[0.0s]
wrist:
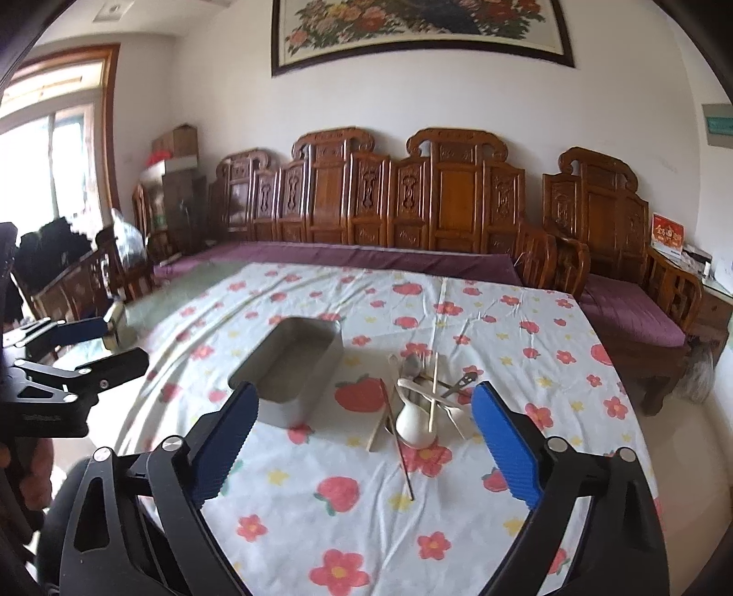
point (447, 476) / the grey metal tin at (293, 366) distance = 313 millimetres.
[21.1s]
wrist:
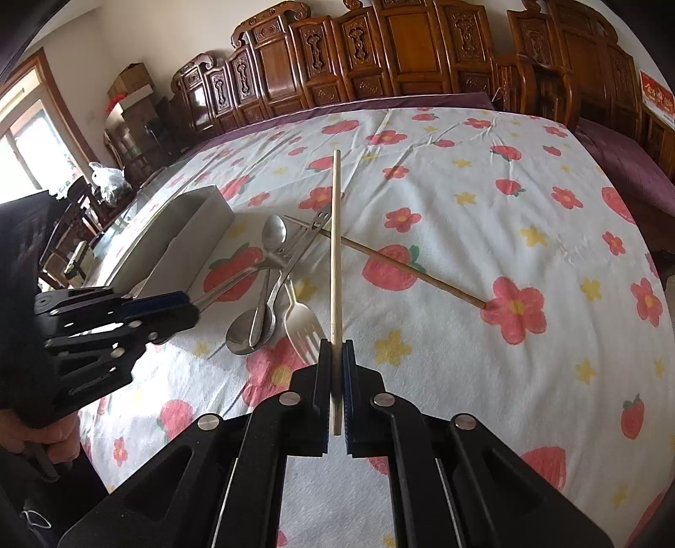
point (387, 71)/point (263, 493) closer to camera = Point (263, 493).
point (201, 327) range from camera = 236 millimetres.
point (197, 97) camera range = 1258 millimetres.
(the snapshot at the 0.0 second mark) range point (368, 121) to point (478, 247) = 922 millimetres.
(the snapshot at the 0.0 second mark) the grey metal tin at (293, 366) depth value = 480 millimetres.
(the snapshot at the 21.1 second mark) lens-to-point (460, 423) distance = 64 millimetres.
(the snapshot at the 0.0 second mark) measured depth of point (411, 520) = 240 millimetres.
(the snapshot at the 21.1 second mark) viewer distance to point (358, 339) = 185 millimetres.
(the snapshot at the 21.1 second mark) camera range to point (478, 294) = 176 millimetres.
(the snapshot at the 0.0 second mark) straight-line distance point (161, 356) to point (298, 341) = 325 millimetres.
